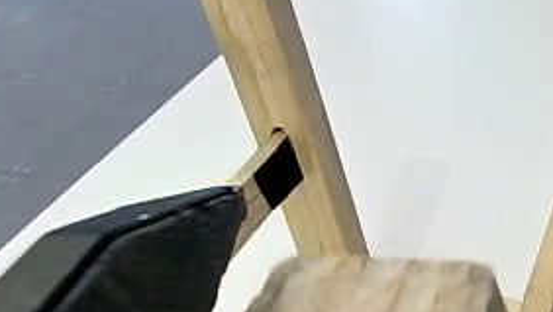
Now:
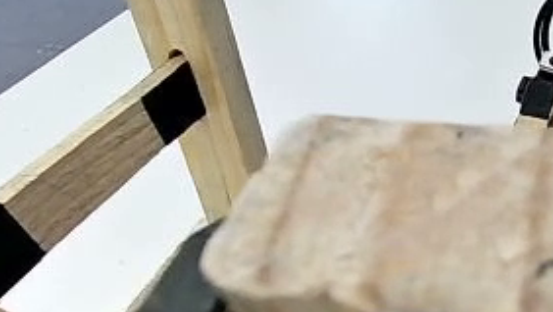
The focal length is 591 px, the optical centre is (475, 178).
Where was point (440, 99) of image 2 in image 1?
[507, 133]
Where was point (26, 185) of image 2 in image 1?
hidden
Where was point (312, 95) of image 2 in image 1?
[387, 136]
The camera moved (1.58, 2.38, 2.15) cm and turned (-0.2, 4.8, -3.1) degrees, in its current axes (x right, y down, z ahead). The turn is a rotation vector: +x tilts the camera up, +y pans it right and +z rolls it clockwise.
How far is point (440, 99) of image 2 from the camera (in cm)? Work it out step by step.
Same point in image 1: (507, 133)
Lens distortion: small
Without the rotation = (507, 133) rotated by (0.2, -4.8, 3.1) degrees = (460, 131)
Parallax in y = 131 - 99 = 32 px
Pixels from centre = 131 - 178 = -47 px
Depth = (focal length * move down - pixels from centre * move ahead) / parallax = (591 * 2.38 - (-47) * 2.15) / 32 = (1406.58 - (-101.05)) / 32 = 1507.63 / 32 = 47.1 cm
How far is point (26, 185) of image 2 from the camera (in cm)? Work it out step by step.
Same point in image 1: hidden, so can't triangulate
Estimated depth ~ 17.5 cm
